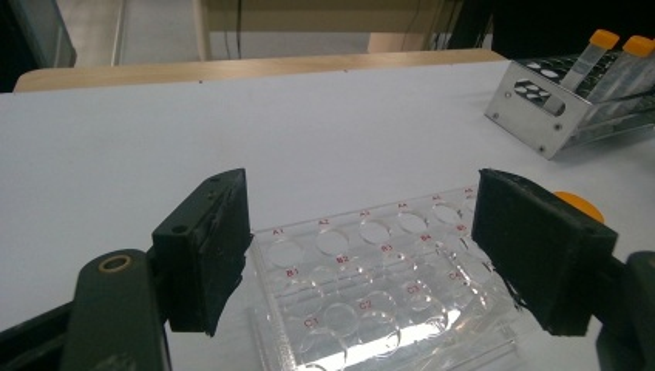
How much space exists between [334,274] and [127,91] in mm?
341

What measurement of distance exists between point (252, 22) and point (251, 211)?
141.1cm

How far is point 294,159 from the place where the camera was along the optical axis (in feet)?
1.049

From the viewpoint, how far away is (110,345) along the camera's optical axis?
4.7cm

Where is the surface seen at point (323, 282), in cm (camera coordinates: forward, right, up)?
(15.0, -0.2, -4.3)

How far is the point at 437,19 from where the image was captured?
5.639ft

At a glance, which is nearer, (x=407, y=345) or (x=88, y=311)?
(x=88, y=311)

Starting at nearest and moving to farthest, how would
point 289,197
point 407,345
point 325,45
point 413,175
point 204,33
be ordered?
1. point 407,345
2. point 289,197
3. point 413,175
4. point 204,33
5. point 325,45

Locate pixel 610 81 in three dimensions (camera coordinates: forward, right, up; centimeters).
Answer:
(33.9, 28.9, 10.6)

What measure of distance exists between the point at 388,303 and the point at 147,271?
0.108m

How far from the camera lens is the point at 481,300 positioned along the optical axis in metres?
0.151

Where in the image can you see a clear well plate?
(363, 302)

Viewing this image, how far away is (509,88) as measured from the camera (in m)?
0.401

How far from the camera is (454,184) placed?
1.063ft

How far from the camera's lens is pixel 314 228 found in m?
0.171

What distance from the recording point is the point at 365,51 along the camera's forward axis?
2.423 meters

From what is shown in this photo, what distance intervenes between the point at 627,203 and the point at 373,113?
279 mm

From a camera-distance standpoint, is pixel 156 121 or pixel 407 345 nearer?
pixel 407 345
